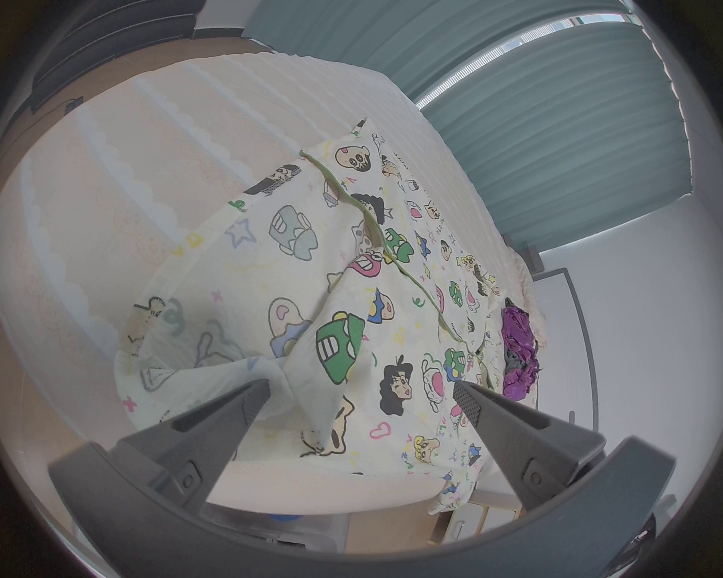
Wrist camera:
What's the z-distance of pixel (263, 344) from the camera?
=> ~11.3 cm
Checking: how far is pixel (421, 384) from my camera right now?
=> ~19.9 cm
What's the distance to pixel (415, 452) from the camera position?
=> ~16.6 cm
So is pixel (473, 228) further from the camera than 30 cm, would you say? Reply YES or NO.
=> YES
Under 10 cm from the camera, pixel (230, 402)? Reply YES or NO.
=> YES
